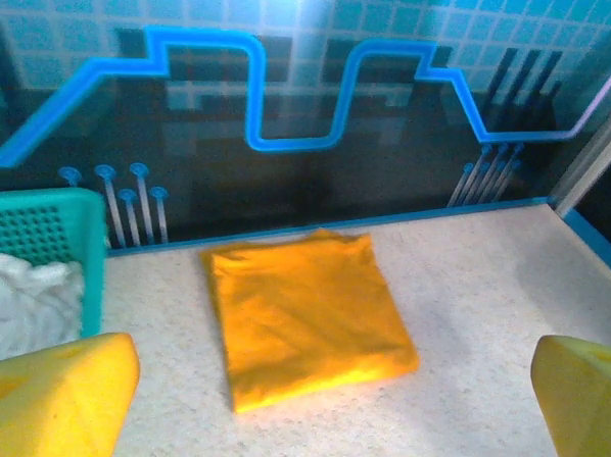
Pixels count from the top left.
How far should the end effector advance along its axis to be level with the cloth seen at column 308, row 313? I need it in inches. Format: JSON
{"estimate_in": 12}
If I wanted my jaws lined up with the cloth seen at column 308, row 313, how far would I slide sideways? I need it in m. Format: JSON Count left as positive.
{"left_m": 0.03}
